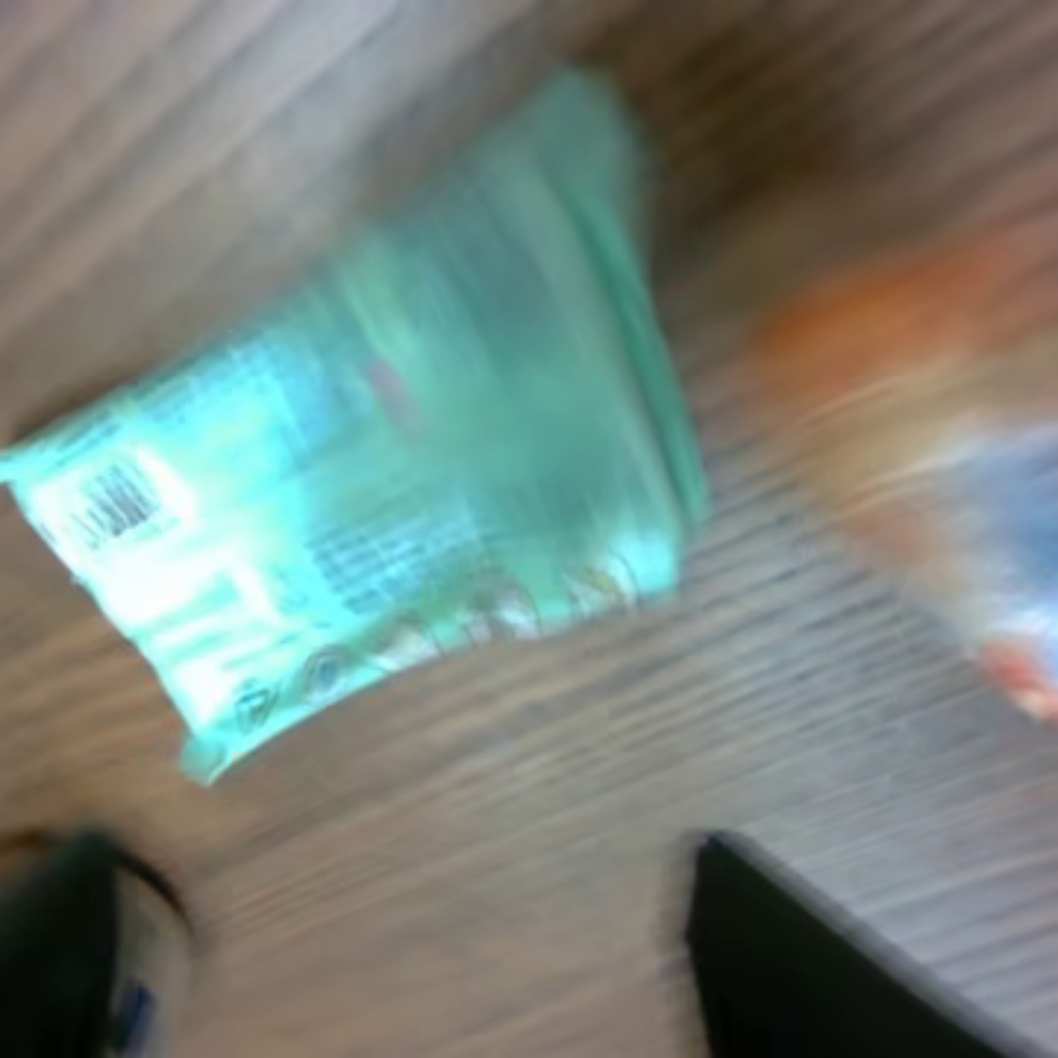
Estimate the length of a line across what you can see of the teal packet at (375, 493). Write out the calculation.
Physical span ≈ 11.5 cm
Edge pixels: (143, 648), (650, 312)
Apparent span = √((650 - 143)² + (648 - 312)²) = 608 px
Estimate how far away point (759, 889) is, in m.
0.076
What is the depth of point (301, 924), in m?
0.256
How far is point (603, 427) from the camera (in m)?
0.156
